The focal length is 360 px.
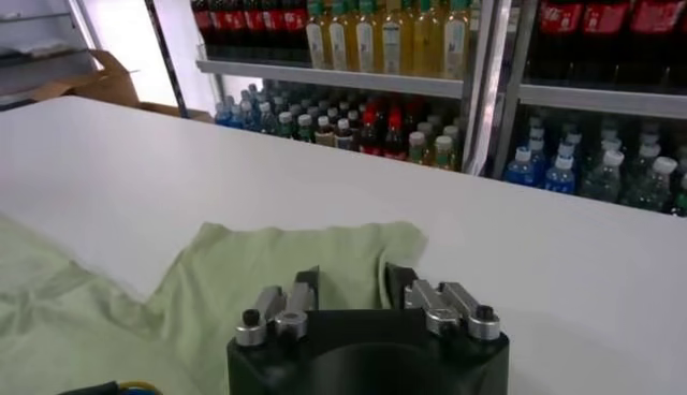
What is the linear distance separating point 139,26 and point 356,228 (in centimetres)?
260.8

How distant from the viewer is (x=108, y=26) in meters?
2.357

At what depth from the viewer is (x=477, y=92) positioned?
67.9 cm

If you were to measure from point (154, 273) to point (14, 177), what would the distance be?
0.933 ft

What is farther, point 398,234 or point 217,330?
point 398,234

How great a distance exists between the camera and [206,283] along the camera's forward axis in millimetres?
224

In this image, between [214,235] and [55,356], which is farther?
[214,235]

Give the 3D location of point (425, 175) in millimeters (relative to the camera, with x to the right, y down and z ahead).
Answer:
(64, -22, 292)

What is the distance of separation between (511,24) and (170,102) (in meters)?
2.422

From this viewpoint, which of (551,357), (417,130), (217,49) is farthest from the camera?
(217,49)

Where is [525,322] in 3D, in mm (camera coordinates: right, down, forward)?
(89, 61, 177)

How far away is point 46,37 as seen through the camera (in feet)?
8.064

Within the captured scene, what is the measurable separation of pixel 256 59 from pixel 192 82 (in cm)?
142.6

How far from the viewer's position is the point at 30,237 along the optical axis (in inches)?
11.21

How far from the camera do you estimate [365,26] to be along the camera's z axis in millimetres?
799

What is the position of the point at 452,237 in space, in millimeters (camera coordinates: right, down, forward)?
(68, 23, 231)

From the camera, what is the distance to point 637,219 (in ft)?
0.735

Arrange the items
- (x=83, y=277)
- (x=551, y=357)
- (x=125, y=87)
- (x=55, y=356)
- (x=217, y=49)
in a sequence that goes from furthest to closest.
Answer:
(x=125, y=87) → (x=217, y=49) → (x=83, y=277) → (x=55, y=356) → (x=551, y=357)

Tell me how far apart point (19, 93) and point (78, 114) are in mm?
2369

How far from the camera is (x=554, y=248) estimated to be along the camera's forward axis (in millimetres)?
213

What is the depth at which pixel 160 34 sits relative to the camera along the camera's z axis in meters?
1.077

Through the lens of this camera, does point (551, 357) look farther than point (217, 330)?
No

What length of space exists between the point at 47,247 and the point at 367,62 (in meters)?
0.743
